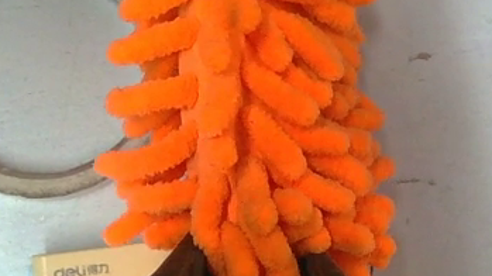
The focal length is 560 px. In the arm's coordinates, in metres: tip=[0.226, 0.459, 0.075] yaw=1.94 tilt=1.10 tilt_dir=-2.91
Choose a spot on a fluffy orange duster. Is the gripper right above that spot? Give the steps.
Fluffy orange duster: pixel (261, 162)
Spot straight below the gripper: (256, 246)
Gap right in the picture ≈ -0.005 m
Gap up in the picture ≈ 0.017 m
Picture right, in the arm's axes = (cos(yaw), sin(yaw)) = (cos(1.94), sin(1.94)) = (-0.361, 0.933)
Picture up, in the arm's axes = (-sin(yaw), cos(yaw)) = (-0.933, -0.361)
Move = gap right × picture right + gap up × picture up = -0.005 × (-0.361, 0.933) + 0.017 × (-0.933, -0.361) = (-0.014, -0.011) m
Goal = tip + move = (0.226, 0.459) + (-0.014, -0.011) = (0.212, 0.448) m
Length of the move = √((-0.014)² + (-0.011)²) = 0.018 m
Lined up (within 0.02 m)? 0.018 < 0.02, so yes
